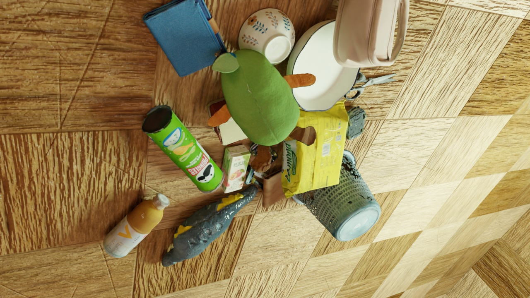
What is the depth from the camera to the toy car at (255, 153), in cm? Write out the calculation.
Edges: (249, 146), (278, 157)
Actual size parallel to the image plane ≈ 7.4 cm
Apparent size = sqrt((278 - 249)^2 + (157 - 146)^2) = 31 px
Focal length ≈ 380 px
Depth = focal length * actual size / apparent size = 380 * 7.4 / 31 = 90.7 cm
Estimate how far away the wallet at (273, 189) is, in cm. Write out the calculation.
Edges: (280, 171), (263, 207)
Actual size parallel to the image plane ≈ 11.0 cm
Apparent size = sqrt((280 - 263)^2 + (207 - 171)^2) = 40 px
Depth = focal length * actual size / apparent size = 380 * 11.0 / 40 = 104.5 cm
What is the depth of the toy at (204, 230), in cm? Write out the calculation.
Edges: (163, 266), (254, 185)
Actual size parallel to the image plane ≈ 32.6 cm
Apparent size = sqrt((254 - 163)^2 + (266 - 185)^2) = 122 px
Depth = focal length * actual size / apparent size = 380 * 32.6 / 122 = 101.5 cm
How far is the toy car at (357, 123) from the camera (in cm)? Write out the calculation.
Edges: (356, 106), (355, 138)
Actual size parallel to the image plane ≈ 8.5 cm
Apparent size = sqrt((356 - 355)^2 + (138 - 106)^2) = 32 px
Depth = focal length * actual size / apparent size = 380 * 8.5 / 32 = 100.9 cm
